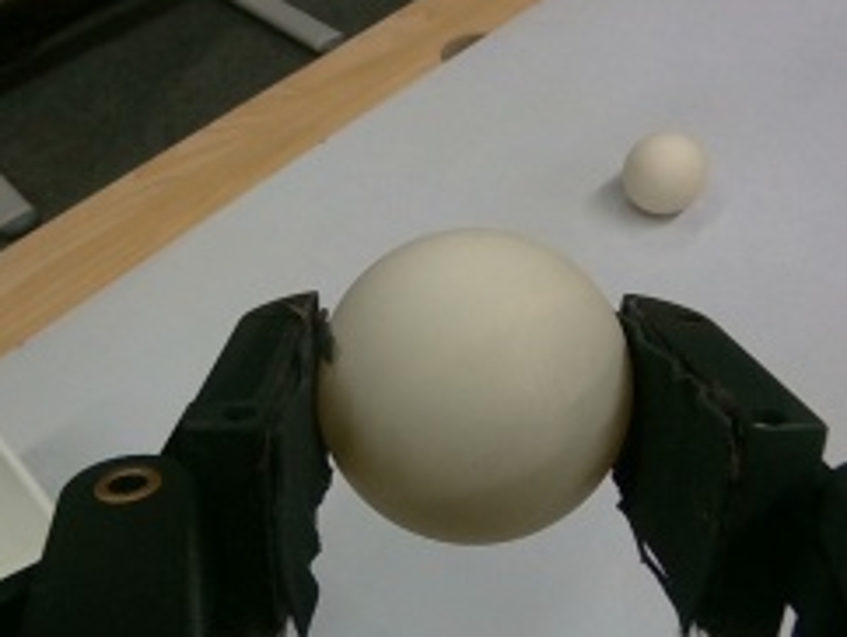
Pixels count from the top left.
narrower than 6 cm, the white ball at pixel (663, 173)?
Yes
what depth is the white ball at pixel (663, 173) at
Around 36.1 cm
